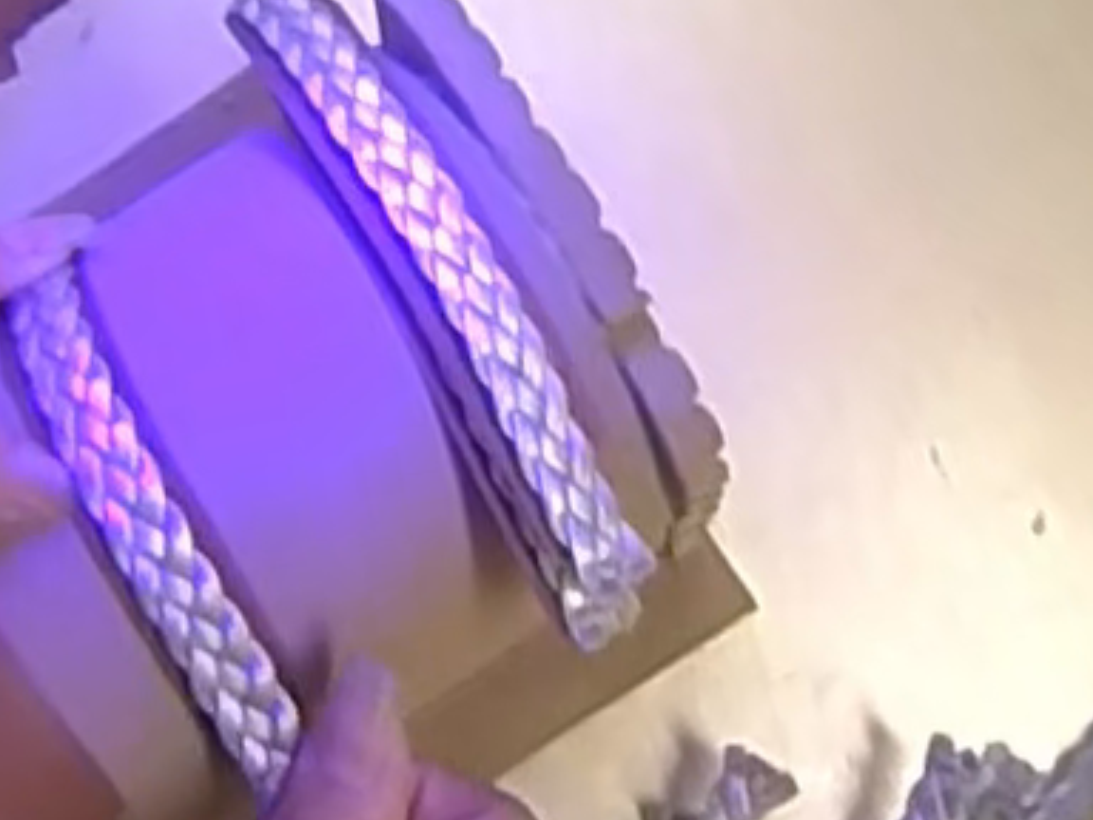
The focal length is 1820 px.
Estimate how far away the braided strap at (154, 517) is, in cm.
30.1
